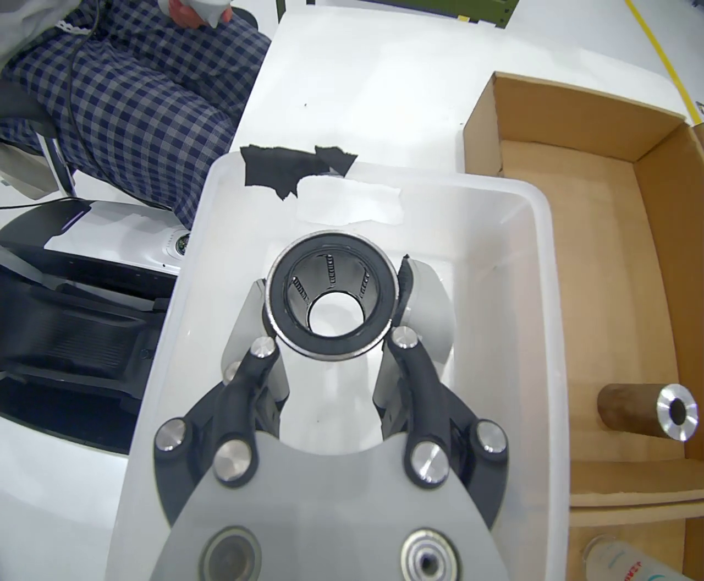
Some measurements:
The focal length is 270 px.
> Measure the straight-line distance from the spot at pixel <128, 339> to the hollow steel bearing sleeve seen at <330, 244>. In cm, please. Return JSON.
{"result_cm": 58.6}
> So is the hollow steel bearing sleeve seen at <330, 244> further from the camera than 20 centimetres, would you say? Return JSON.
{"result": false}
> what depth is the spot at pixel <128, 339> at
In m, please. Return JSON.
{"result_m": 0.504}
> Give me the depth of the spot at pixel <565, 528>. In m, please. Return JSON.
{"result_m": 0.097}
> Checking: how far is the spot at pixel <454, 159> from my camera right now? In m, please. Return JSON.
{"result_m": 0.269}
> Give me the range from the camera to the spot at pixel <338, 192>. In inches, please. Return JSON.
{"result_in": 6.6}
